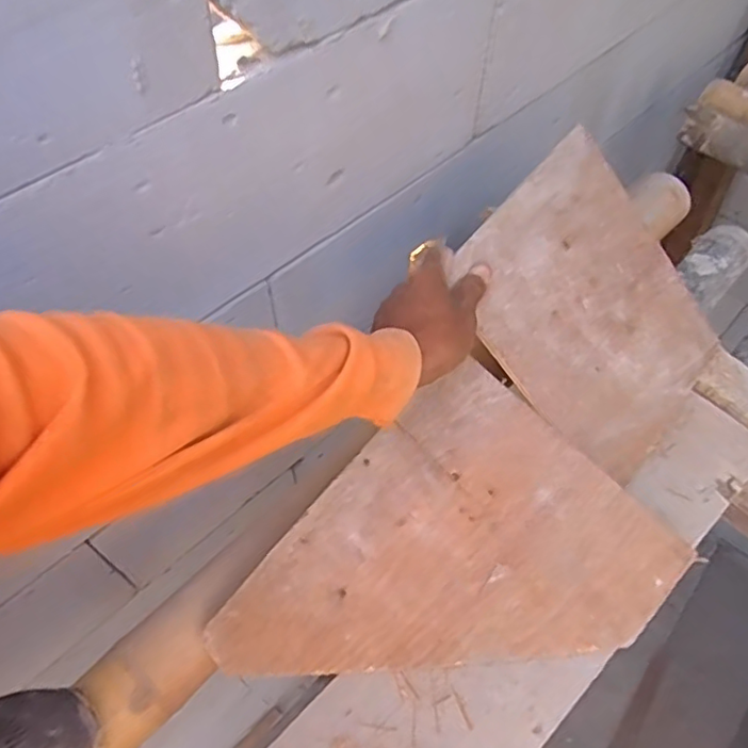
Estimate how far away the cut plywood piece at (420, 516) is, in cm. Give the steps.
Opposite edges: (492, 376), (231, 675)
Actual size ~ 30.7 cm
Size in the image = sqrt((492 - 231)**2 + (675 - 376)**2) = 397 px
Focal length ~ 630 px
Depth = focal length * actual size / size in the image = 630 * 30.7 / 397 = 48.7 cm
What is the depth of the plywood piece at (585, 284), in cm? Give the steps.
Opposite edges: (505, 199), (670, 428)
Actual size ~ 24.8 cm
Size in the image = sqrt((670 - 505)**2 + (428 - 199)**2) = 282 px
Depth = focal length * actual size / size in the image = 630 * 24.8 / 282 = 55.4 cm
